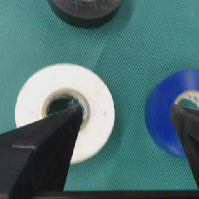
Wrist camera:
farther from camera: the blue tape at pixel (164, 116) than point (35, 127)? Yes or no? yes
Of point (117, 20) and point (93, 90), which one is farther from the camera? point (117, 20)
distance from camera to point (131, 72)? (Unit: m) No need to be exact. 0.24 m
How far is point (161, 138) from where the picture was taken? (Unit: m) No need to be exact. 0.21 m
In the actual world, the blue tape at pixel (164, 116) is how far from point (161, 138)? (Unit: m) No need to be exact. 0.02 m
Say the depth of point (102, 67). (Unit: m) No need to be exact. 0.24 m
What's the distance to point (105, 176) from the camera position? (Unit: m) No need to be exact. 0.22 m
